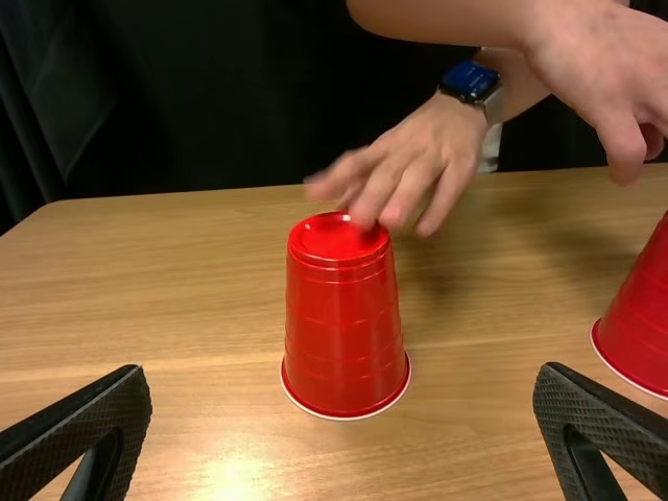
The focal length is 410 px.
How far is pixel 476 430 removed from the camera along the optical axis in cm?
25.5

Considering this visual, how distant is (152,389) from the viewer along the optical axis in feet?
0.964

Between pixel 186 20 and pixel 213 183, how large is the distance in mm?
241

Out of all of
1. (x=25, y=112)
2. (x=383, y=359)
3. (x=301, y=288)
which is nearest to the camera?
(x=301, y=288)

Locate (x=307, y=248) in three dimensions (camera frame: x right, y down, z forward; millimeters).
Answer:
(-17, 0, 235)

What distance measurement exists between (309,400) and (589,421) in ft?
0.741

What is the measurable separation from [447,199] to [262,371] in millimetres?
183

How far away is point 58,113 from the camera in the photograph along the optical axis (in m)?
0.608

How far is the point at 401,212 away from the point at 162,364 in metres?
0.217

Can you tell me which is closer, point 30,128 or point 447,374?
point 447,374

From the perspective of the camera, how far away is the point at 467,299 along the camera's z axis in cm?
36.8

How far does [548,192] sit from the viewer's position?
558mm

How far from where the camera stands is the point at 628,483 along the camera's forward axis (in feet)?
0.192

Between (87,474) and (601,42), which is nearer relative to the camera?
(87,474)

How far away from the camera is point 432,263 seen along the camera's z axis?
16.52 inches

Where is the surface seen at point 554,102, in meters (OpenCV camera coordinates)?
(0.330, -0.222, 0.615)

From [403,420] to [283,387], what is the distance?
0.086m

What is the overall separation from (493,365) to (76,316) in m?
0.360

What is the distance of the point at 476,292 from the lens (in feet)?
1.230

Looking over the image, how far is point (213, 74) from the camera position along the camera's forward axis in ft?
1.988

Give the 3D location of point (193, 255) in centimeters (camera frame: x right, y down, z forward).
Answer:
(-16.0, 0.7, 45.4)

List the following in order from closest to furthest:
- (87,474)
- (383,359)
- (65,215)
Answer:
(87,474) → (383,359) → (65,215)

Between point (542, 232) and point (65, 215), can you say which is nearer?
point (542, 232)
